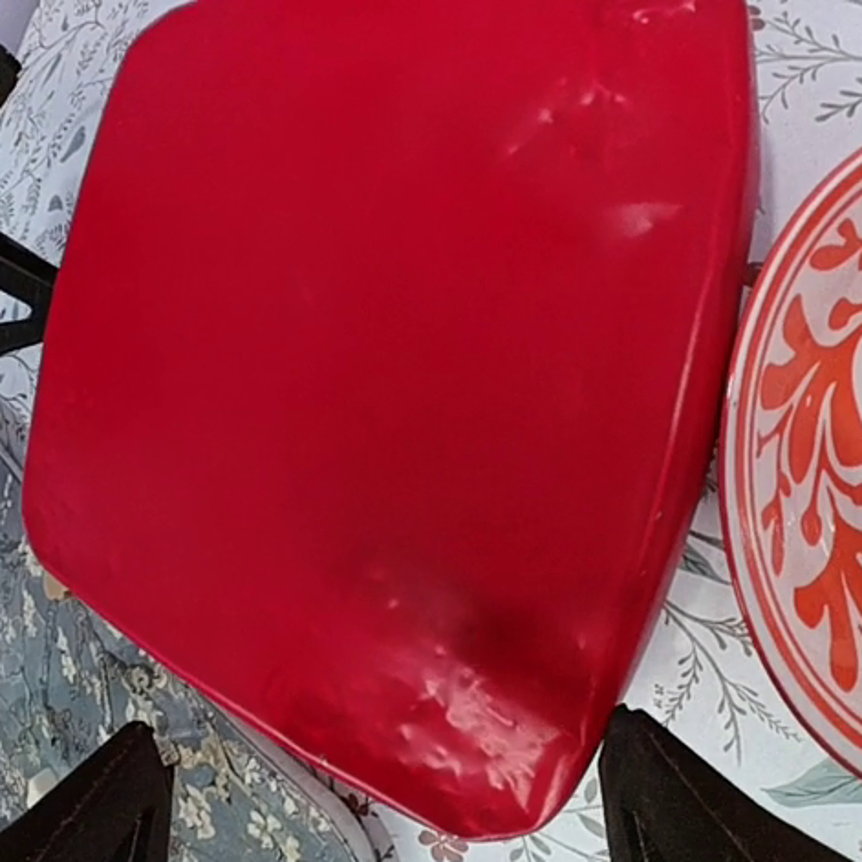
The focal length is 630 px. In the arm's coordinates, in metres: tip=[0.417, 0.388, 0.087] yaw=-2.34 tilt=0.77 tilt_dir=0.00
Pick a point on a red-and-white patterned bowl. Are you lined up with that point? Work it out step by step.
Red-and-white patterned bowl: pixel (859, 493)
Spot straight below the gripper: (439, 721)
Error right in the image ≈ 0.078 m
Error up in the image ≈ 0.038 m
Image right, in the arm's axes = (cos(yaw), sin(yaw)) = (cos(-2.34), sin(-2.34)) = (-0.696, -0.718)
Image up, in the arm's axes = (-sin(yaw), cos(yaw)) = (0.718, -0.696)
Move = error right × image right + error up × image up = 0.078 × (-0.696, -0.718) + 0.038 × (0.718, -0.696) = (-0.027, -0.082) m
Target = tip + move = (0.417, 0.388) + (-0.027, -0.082) = (0.390, 0.306) m
Distance to move = √((-0.027)² + (-0.082)²) = 0.086 m
Lined up (within 0.02 m)? 0.086 ≥ 0.02, so no
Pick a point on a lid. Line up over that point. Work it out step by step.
Lid: pixel (394, 366)
Spot straight below the gripper: (439, 721)
Error right in the image ≈ -0.007 m
Error up in the image ≈ 0.066 m
Image right, in the arm's axes = (cos(yaw), sin(yaw)) = (cos(-2.34), sin(-2.34)) = (-0.696, -0.718)
Image up, in the arm's axes = (-sin(yaw), cos(yaw)) = (0.718, -0.696)
Move = error right × image right + error up × image up = -0.007 × (-0.696, -0.718) + 0.066 × (0.718, -0.696) = (0.052, -0.041) m
Target = tip + move = (0.417, 0.388) + (0.052, -0.041) = (0.469, 0.347) m
Distance to move = √(0.052² + (-0.041)²) = 0.066 m
Lined up before the move (within 0.02 m)? 0.066 ≥ 0.02, so no
